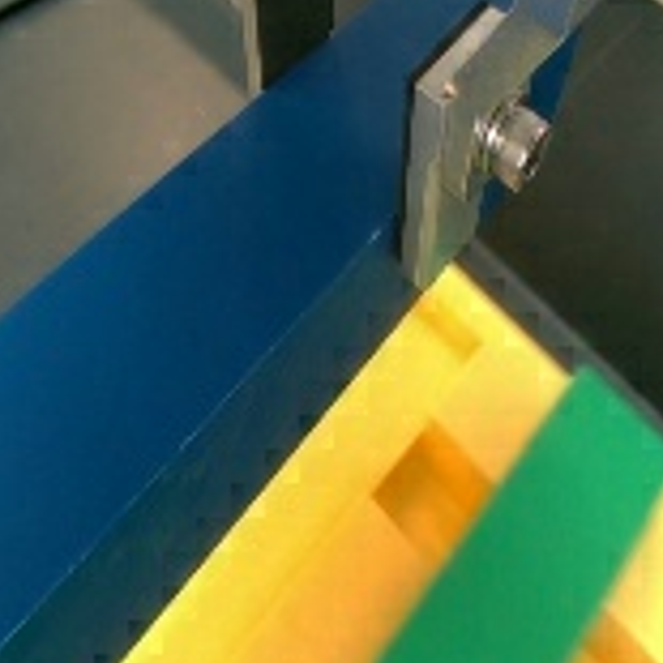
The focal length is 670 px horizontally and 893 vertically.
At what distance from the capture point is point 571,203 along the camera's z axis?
0.305 meters

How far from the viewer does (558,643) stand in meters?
0.178

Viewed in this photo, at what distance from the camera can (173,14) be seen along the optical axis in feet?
1.352

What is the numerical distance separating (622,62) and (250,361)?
0.717 ft

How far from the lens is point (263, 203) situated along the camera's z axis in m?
0.138

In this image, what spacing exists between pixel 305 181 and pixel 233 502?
0.173ft

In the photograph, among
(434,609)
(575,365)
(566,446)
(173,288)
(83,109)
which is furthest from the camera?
(83,109)

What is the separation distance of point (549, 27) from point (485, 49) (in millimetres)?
11

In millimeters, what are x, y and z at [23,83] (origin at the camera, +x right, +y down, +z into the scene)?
(-176, -107, 375)

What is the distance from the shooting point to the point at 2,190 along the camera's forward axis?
13.39 inches

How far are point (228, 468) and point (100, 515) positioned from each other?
2.9cm

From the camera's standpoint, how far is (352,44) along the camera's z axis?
0.530 ft

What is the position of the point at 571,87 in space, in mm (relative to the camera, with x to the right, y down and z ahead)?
(104, -80, 289)

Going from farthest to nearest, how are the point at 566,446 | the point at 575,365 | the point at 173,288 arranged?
the point at 575,365, the point at 566,446, the point at 173,288

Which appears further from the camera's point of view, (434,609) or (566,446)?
(566,446)

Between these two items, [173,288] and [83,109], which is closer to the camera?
[173,288]

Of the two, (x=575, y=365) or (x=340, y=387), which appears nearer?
(x=340, y=387)

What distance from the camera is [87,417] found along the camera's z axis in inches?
4.45

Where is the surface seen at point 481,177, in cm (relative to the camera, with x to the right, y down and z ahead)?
(3.0, -2.3, 13.2)

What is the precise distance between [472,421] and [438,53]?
13.6cm

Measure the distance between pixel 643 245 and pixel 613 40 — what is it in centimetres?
6.7

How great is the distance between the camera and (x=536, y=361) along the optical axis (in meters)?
0.251

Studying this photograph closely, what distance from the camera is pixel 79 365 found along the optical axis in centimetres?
11.8
